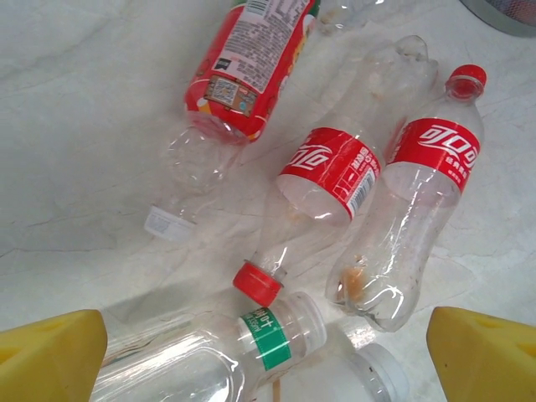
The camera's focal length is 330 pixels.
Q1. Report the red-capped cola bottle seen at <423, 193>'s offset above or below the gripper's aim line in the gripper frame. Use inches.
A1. Down 1.1 inches

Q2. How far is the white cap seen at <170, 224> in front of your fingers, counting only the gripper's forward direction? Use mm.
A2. 115 millimeters

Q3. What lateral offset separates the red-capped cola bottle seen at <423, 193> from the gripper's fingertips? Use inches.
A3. Right 4.6 inches

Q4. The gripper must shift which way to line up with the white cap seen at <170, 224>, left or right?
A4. Left

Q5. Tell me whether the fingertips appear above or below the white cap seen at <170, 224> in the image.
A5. Below

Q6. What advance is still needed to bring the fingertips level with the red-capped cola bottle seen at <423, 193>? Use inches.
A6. 6.0 inches

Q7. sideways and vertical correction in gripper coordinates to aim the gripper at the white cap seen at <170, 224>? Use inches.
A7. Left 2.4 inches, then down 1.3 inches

